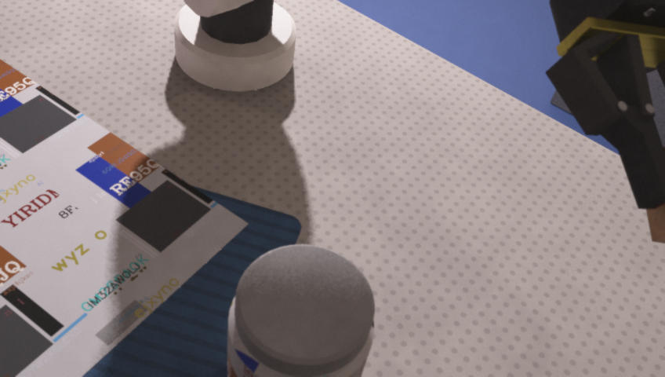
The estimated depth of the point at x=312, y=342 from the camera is 11.6in.
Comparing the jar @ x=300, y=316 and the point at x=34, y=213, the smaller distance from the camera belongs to the jar @ x=300, y=316.
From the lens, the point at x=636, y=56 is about 12.1in away.
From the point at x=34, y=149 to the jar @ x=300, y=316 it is 11.3in.
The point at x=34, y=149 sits 19.2in from the camera.
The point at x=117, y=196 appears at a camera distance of 18.4in.
